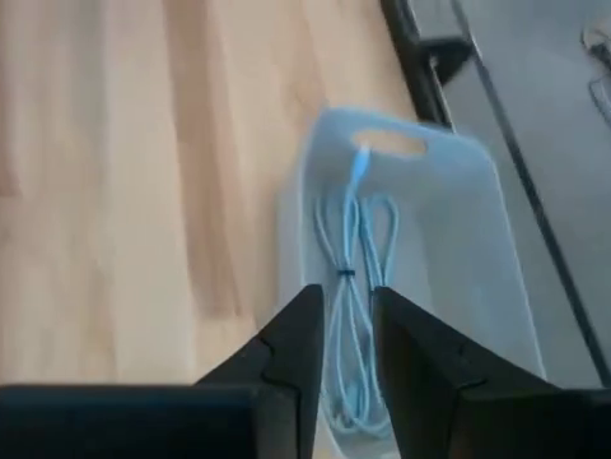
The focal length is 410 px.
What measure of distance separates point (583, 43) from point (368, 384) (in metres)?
3.525

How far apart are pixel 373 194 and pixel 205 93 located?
15.5 cm

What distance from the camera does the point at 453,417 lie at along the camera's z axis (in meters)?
0.059

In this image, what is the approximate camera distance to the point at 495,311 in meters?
0.273

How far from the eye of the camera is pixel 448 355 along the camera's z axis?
0.068 meters

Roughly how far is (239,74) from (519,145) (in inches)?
82.69

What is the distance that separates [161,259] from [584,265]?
2.151m

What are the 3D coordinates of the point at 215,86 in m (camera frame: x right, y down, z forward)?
(-0.072, -0.115, 0.334)

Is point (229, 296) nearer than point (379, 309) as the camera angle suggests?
No

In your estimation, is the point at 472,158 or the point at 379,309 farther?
the point at 472,158

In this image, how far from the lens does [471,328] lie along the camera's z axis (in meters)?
0.287

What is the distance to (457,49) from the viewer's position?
423mm

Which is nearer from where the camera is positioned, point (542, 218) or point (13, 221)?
point (13, 221)

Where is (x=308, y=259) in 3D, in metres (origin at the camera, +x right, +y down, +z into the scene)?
(0.002, 0.022, 0.301)

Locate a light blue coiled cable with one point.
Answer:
(346,242)

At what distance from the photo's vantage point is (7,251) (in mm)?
233

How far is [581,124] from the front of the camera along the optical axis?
2.412 m

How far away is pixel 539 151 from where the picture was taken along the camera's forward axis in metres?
2.134
